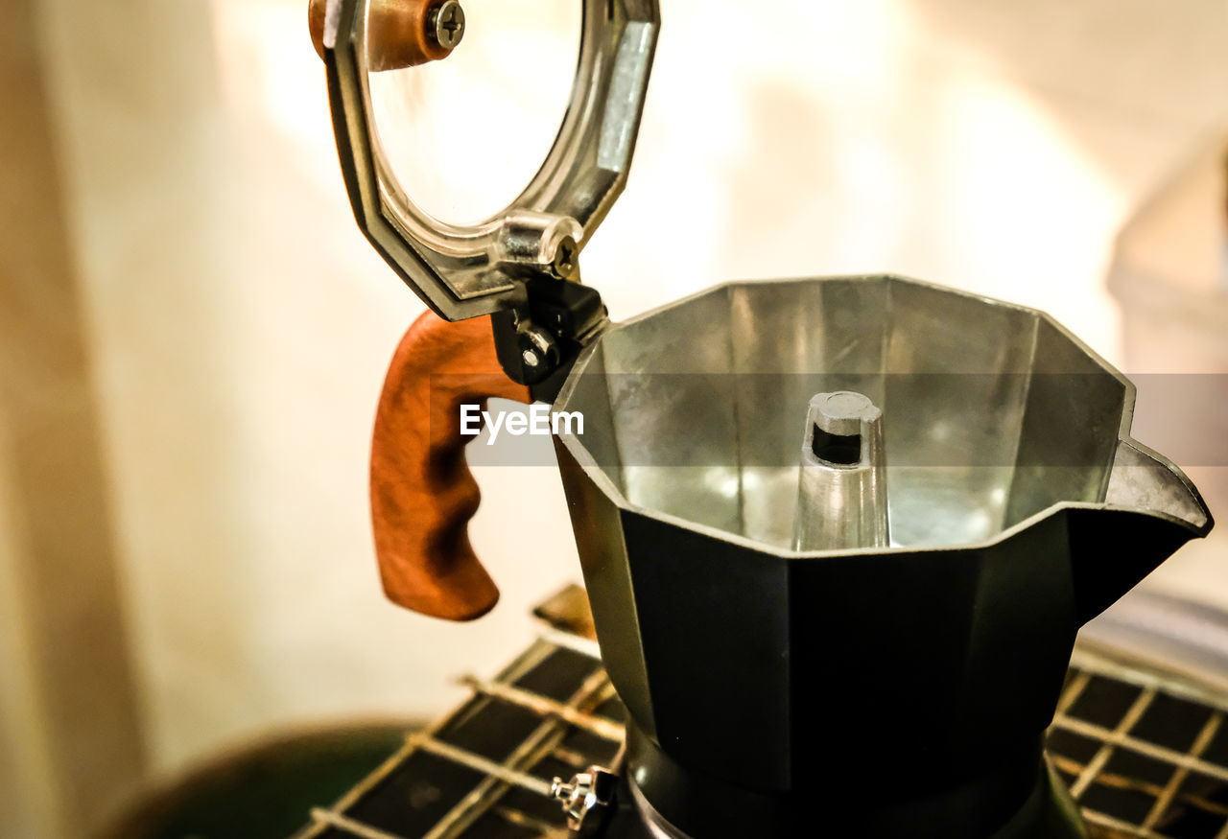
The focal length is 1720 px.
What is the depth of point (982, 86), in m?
0.401
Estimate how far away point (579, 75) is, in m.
0.328
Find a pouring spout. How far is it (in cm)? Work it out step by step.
Location: (1132, 526)
Endpoints: (1078, 619), (1174, 465)
Size in pixels = sqrt((1174 - 1078)^2 + (619 - 465)^2) = 181 px
Physical size ≈ 2.8 cm
Distance from the camera = focal length * physical size / size in pixels = 1720 * 2.8 / 181 = 26.6 cm
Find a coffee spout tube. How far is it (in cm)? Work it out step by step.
Location: (841, 476)
Endpoints: (838, 549), (845, 390)
Size in pixels = sqrt((845 - 838)^2 + (549 - 390)^2) = 159 px
Physical size ≈ 2.8 cm
Distance from the camera = focal length * physical size / size in pixels = 1720 * 2.8 / 159 = 30.3 cm
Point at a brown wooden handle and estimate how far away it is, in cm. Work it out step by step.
Location: (433, 466)
Endpoints: (425, 614), (439, 319)
Size in pixels = sqrt((439 - 425)^2 + (614 - 319)^2) = 295 px
Physical size ≈ 5.8 cm
Distance from the camera = focal length * physical size / size in pixels = 1720 * 5.8 / 295 = 33.8 cm
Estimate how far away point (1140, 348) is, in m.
0.406
